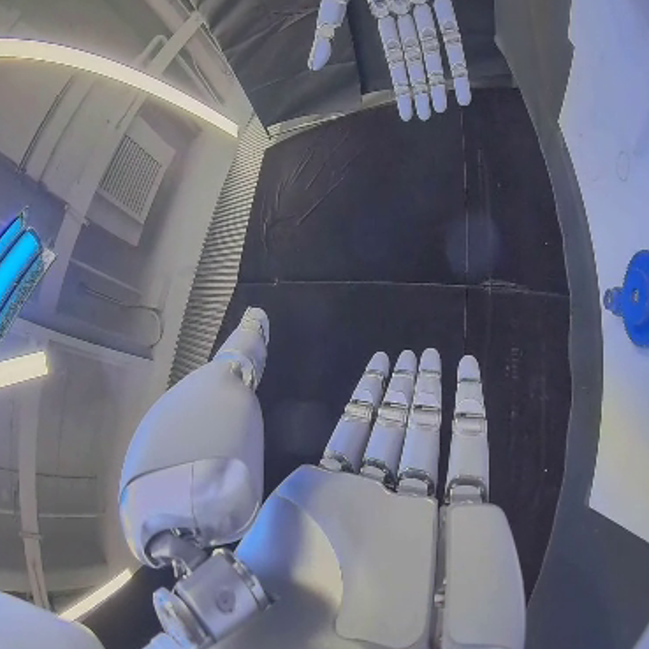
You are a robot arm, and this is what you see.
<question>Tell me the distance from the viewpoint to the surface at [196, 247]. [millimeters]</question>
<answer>about 1348 millimeters</answer>
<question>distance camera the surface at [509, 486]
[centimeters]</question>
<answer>about 51.0 centimeters</answer>
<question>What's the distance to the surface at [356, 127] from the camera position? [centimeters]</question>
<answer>about 99.7 centimeters</answer>
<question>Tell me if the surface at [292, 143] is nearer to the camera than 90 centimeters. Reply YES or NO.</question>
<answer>NO</answer>
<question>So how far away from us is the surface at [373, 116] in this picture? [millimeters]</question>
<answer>about 968 millimeters</answer>
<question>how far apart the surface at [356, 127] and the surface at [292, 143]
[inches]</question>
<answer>about 14.6 inches</answer>
